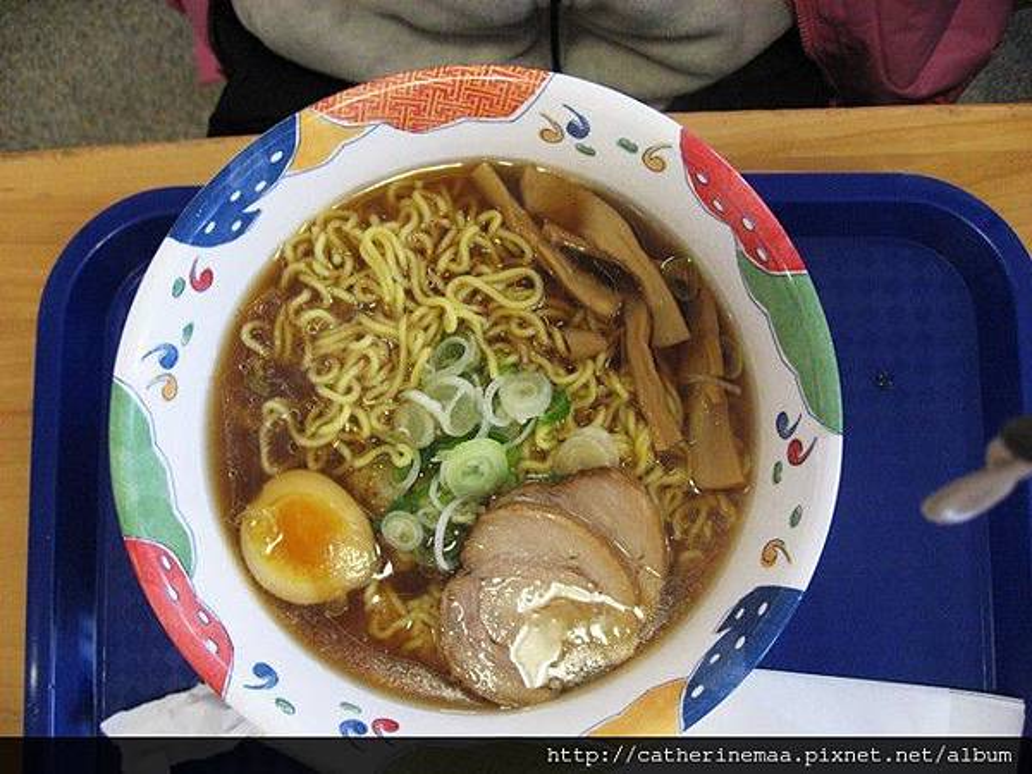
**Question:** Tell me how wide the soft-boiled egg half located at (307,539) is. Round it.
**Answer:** about 4 centimetres

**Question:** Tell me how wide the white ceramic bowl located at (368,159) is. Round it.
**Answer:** about 24 centimetres

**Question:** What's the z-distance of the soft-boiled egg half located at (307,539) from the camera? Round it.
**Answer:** about 61 centimetres

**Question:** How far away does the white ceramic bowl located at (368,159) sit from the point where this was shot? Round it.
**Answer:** about 61 centimetres

